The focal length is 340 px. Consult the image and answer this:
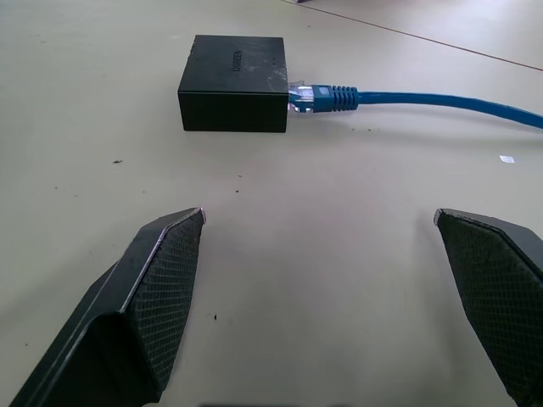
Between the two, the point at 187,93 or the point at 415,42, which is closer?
the point at 187,93

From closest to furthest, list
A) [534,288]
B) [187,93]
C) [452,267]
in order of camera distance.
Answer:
[534,288] → [452,267] → [187,93]

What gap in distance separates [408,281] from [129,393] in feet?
0.258

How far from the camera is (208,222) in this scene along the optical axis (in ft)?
0.361

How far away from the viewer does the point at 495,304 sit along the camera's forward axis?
0.237 feet

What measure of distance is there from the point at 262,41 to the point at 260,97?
4.9cm

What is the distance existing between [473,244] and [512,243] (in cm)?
1.2

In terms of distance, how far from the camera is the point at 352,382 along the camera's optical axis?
0.082m

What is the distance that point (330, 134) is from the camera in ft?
0.476

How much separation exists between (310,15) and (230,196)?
0.179 m

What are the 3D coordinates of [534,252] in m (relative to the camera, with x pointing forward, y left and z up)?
(0.066, -0.054, -0.010)

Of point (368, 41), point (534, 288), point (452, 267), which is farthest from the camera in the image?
point (368, 41)

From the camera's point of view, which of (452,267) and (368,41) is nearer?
(452,267)

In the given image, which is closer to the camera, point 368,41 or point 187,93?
point 187,93

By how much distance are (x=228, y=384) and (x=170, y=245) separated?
0.038 m

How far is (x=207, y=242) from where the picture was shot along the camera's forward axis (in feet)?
0.346

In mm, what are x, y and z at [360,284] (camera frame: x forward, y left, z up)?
(99, -28, -24)

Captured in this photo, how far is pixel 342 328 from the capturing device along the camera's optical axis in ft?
0.297

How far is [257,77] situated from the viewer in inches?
5.47

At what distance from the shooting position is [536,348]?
6.1cm

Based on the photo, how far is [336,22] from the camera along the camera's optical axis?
0.228 meters

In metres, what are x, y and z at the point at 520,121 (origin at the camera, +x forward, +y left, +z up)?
(0.144, -0.111, 0.036)

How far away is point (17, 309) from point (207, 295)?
5.1cm
